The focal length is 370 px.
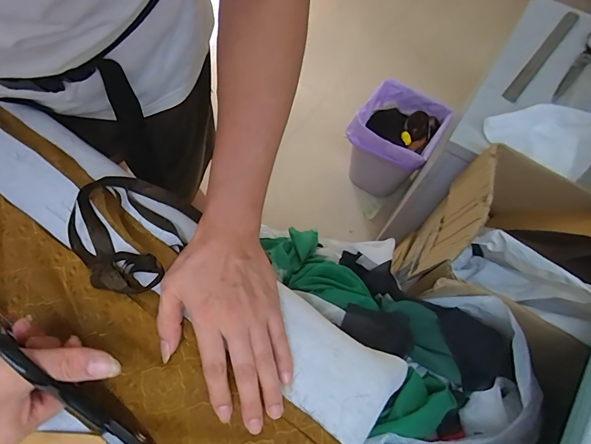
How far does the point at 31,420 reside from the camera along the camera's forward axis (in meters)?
0.26

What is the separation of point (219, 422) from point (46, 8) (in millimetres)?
336

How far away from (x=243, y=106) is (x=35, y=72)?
0.18m

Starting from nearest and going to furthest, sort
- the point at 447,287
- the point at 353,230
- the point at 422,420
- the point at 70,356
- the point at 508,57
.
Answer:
1. the point at 70,356
2. the point at 422,420
3. the point at 447,287
4. the point at 508,57
5. the point at 353,230

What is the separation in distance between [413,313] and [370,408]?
8.62 inches

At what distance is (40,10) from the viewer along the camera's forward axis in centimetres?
23.2

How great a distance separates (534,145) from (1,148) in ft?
2.53

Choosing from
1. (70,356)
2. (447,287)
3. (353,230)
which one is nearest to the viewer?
(70,356)

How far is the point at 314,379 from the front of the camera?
33.9cm

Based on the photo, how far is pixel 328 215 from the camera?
1393 millimetres

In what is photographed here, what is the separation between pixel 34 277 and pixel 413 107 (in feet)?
3.77

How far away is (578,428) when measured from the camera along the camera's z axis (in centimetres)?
35.8

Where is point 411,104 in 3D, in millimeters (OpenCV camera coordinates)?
(368, -374, 1226)

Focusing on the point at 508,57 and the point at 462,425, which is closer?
the point at 462,425

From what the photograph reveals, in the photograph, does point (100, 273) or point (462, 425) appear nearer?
point (100, 273)

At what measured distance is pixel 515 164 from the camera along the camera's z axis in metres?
0.63

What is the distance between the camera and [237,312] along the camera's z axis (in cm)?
32.3

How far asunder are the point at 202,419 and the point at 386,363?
0.589 ft

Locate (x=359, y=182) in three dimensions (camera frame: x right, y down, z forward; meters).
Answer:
(0.224, -0.139, 1.348)

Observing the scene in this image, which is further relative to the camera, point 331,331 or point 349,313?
point 349,313

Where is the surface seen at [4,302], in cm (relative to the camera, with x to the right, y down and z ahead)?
(-27.7, 7.6, 33.7)

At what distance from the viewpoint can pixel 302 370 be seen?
0.34 metres

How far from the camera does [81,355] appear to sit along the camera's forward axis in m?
0.26
